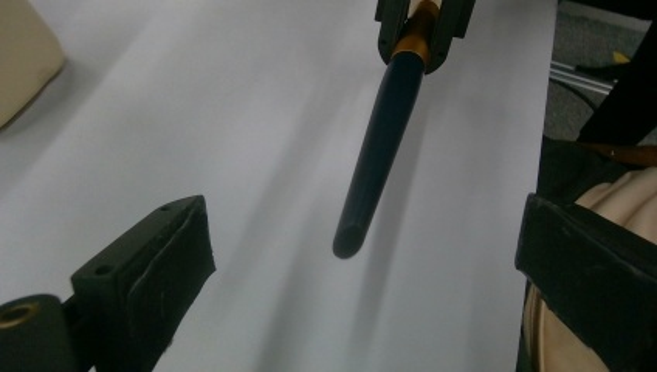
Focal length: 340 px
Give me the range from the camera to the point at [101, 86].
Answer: It's 22 centimetres away.
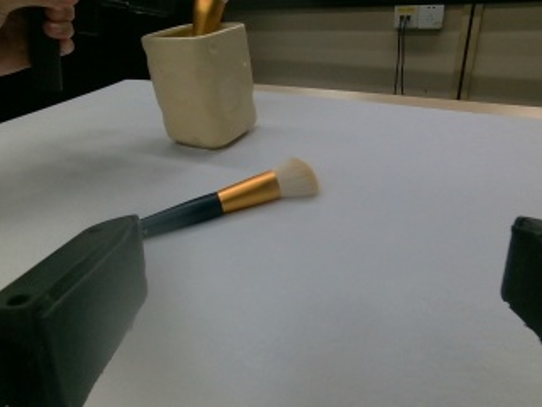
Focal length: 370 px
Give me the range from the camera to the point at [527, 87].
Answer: It's 125 centimetres away.
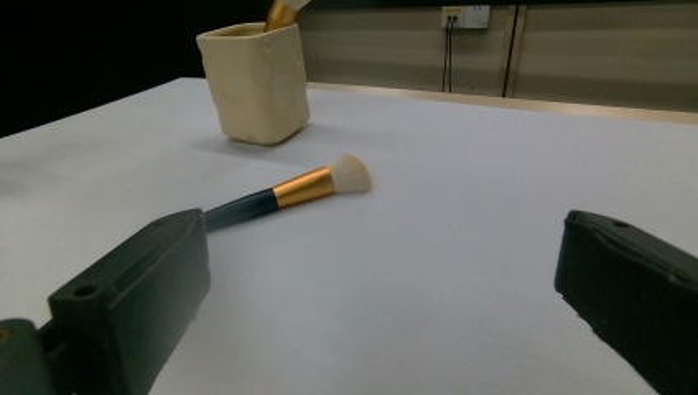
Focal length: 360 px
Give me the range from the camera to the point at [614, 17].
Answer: It's 116 centimetres away.
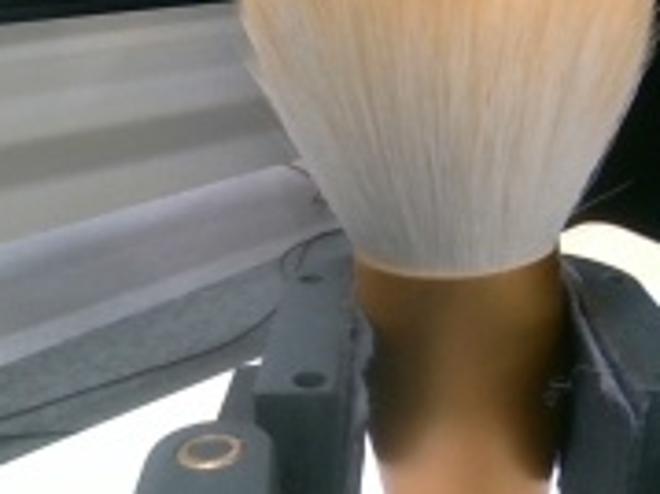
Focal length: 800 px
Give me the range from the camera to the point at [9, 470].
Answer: It's 37 centimetres away.
